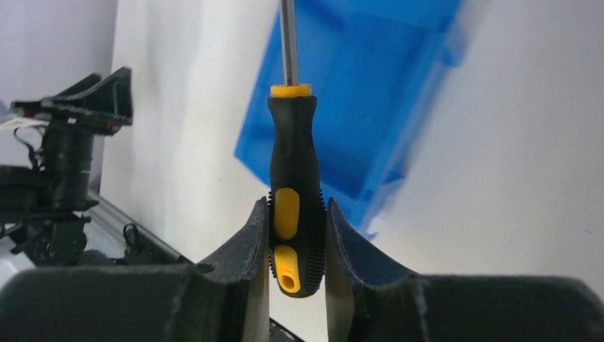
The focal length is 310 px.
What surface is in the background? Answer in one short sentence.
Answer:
It is a plain, pale, whitish surface.
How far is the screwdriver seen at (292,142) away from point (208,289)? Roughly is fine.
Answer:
87 mm
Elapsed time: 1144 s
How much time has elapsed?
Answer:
1144 seconds
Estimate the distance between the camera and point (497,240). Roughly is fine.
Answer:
296 mm
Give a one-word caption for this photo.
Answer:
Screwdriver
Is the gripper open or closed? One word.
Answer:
Closed
